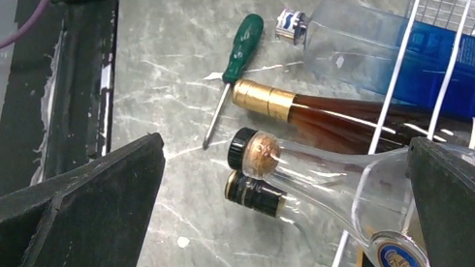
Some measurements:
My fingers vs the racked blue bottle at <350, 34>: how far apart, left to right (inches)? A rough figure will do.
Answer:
right by 2 in
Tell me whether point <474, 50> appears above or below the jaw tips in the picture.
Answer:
above
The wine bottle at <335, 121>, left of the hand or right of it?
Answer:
right
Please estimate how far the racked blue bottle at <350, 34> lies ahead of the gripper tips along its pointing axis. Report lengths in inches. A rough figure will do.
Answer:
roughly 8 in
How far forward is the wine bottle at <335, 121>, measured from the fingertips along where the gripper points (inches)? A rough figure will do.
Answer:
roughly 6 in
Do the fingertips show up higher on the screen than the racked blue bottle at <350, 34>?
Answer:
no
